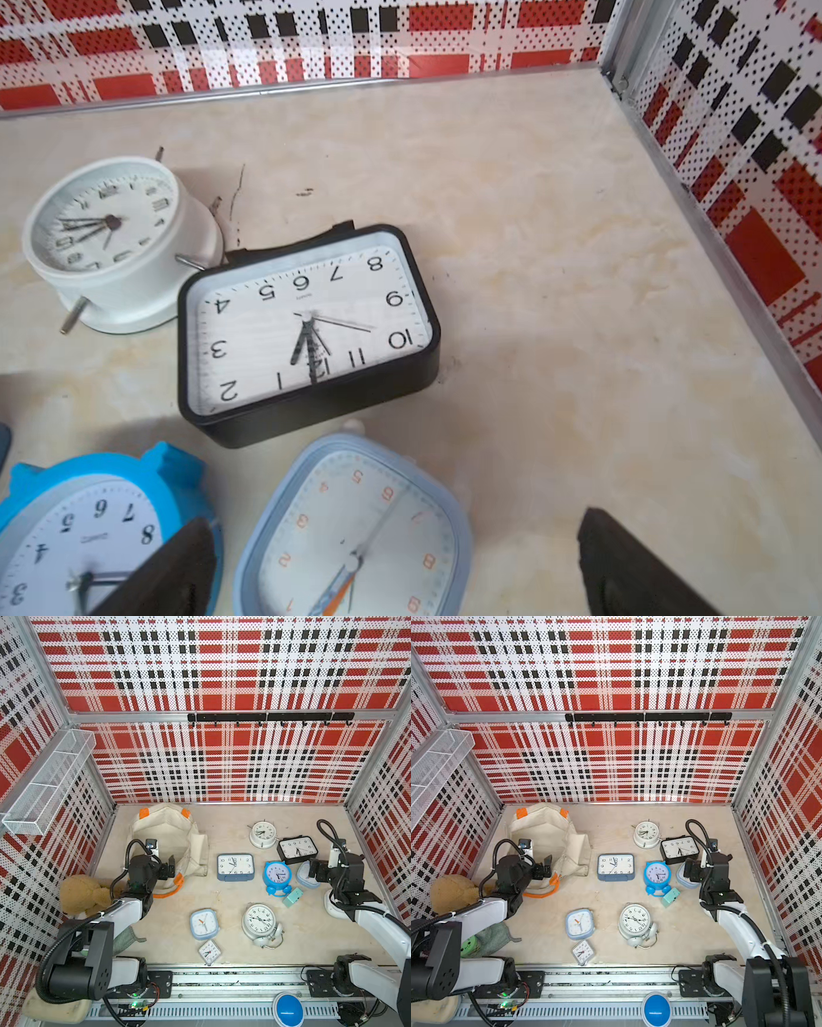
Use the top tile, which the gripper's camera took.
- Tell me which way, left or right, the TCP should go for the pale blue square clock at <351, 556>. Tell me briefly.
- Left!
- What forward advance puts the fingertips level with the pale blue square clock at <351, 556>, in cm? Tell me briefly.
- Close to 4.7 centimetres.
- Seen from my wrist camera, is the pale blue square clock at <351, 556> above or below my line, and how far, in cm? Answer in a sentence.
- Go 7.6 centimetres down.
